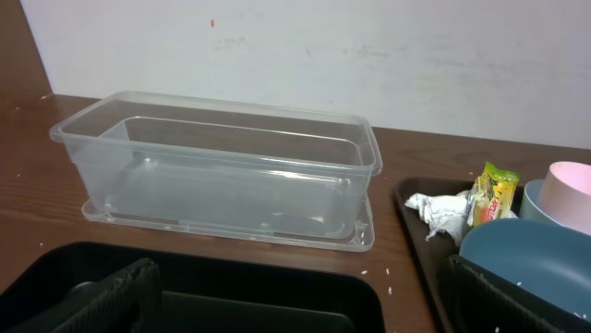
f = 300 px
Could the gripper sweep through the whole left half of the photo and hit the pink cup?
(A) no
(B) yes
A
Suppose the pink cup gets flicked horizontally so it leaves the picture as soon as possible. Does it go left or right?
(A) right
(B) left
A
